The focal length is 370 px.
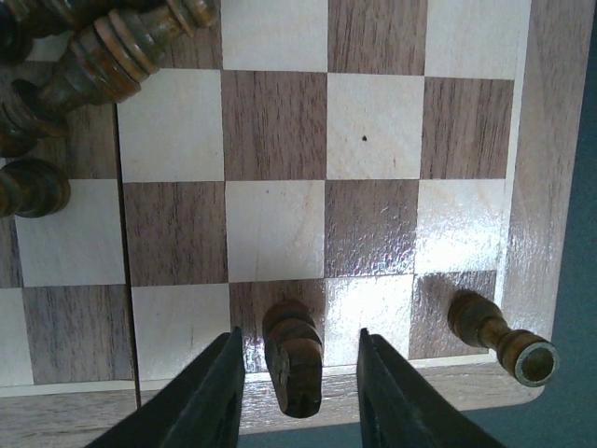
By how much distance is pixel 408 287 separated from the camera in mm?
120

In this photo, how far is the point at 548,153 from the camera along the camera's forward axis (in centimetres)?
11.9

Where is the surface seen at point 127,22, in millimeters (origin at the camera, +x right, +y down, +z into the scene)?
(-39, -46, 82)

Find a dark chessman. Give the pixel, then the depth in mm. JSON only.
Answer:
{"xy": [292, 355], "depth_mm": 94}

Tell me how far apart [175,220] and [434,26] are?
0.310 ft

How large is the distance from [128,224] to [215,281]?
3.0 centimetres

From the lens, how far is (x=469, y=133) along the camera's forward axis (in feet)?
0.373

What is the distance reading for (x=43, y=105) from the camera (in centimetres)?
8.6

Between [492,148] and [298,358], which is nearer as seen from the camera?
[298,358]

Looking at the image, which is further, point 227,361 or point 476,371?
point 476,371

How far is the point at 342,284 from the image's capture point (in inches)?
4.58

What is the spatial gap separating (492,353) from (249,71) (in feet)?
0.406

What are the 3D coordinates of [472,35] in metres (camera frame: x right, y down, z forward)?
(0.052, -0.057, 0.108)

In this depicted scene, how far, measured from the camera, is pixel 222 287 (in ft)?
0.365

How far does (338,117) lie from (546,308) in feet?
0.329

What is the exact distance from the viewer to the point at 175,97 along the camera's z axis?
0.328 ft

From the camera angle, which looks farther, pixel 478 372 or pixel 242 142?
pixel 478 372

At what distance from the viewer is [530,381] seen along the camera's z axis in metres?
0.096
